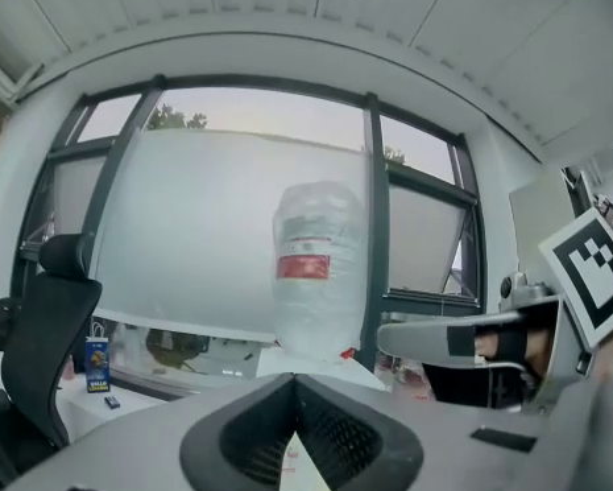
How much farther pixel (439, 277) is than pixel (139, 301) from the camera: 39.1 cm.
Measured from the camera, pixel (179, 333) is 91.2 cm away.
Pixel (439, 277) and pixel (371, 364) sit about 80.3 cm from each other.
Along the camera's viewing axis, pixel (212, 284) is 97.7 cm out.
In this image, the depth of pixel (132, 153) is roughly 106.6 cm.
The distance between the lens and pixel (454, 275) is 134.2 cm.
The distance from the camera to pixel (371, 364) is 94.0 cm.
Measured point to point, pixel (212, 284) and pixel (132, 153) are 111.6 cm apart.
